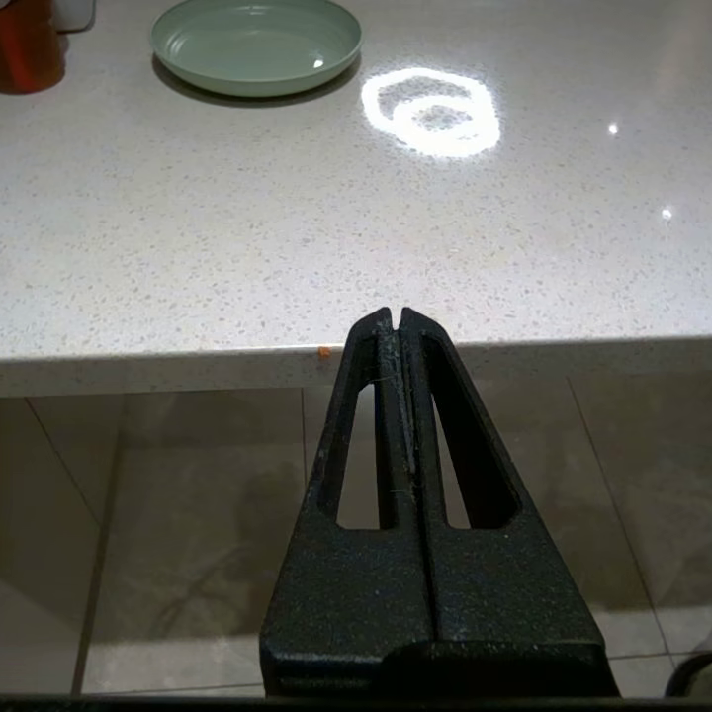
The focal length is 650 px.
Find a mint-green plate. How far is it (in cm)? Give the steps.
Location: (249, 47)
Endpoints: (152, 48), (359, 48)
Span in pixels = 359 - 152 = 207 px
True span: about 19.1 cm
Distance = focal length * true span / span in pixels = 650 * 19.1 / 207 = 60.0 cm
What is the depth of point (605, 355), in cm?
41.8
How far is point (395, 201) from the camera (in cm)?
48.9
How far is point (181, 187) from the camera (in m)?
0.491
